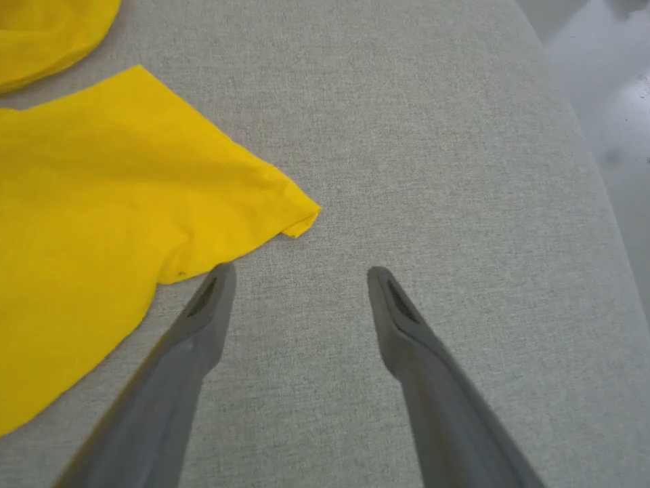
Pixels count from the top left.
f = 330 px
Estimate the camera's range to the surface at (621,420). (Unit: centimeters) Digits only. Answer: 18.7
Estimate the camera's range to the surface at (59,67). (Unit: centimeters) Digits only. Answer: 15.9
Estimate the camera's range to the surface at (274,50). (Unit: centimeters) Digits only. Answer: 20.0
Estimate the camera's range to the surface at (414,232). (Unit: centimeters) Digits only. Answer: 18.6
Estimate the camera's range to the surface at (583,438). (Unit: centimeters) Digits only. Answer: 17.8
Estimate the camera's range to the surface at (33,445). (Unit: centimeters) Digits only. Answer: 11.5
